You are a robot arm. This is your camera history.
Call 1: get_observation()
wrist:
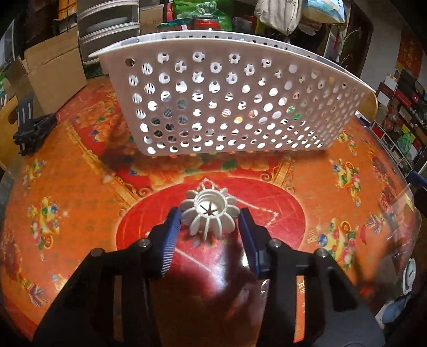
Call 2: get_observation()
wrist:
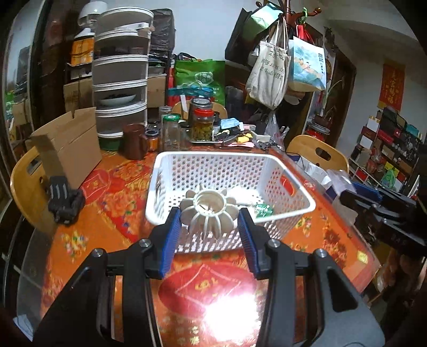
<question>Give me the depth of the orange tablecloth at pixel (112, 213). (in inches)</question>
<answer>13.5 inches</answer>
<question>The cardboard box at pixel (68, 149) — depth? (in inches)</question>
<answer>12.6 inches</answer>
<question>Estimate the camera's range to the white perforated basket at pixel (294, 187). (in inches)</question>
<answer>13.0 inches</answer>
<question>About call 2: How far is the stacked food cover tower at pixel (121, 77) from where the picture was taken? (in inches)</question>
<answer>18.1 inches</answer>
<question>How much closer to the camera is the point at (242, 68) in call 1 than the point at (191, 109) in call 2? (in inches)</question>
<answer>23.5 inches</answer>
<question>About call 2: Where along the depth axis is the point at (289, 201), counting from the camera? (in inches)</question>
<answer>13.4 inches</answer>
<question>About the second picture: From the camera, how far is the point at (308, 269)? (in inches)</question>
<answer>2.3 inches</answer>
